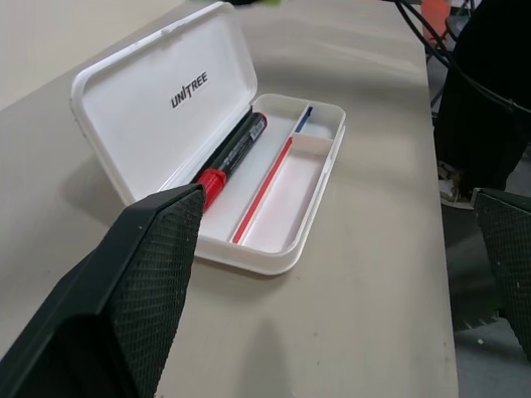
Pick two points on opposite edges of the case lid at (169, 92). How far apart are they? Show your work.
Actual span: about 8.9 cm
Edge pixels: (142, 39), (205, 159)
Span in the image = sqrt((205 - 142)^2 + (159 - 39)^2) = 136 px
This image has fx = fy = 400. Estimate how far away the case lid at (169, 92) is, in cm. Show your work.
Depth = focal length * actual span / span in the image = 400 * 8.9 / 136 = 26.2 cm
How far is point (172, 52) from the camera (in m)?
0.256
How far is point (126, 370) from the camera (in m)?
0.062
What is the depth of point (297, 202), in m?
0.273
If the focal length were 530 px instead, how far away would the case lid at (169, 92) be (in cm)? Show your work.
Depth = focal length * actual span / span in the image = 530 * 8.9 / 136 = 34.7 cm
